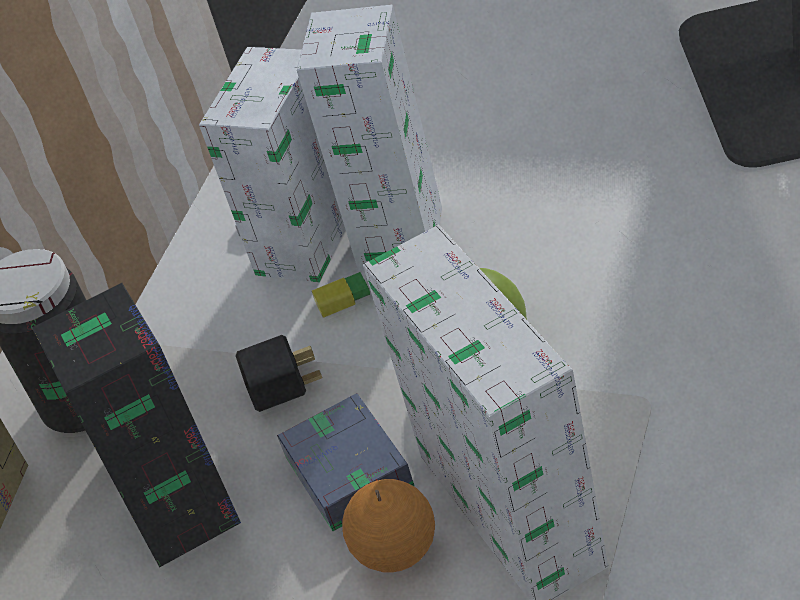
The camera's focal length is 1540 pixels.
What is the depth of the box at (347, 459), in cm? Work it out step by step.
Real size ≈ 7.2 cm
Endpoints: (303, 484), (388, 437)
Apparent size = √((388 - 303)² + (484 - 437)²) = 97 px
Distance from the camera = focal length · real size / apparent size = 1540 · 7.2 / 97 = 114.3 cm
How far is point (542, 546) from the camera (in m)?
1.00
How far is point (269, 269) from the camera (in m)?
1.32
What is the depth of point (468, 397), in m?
0.92
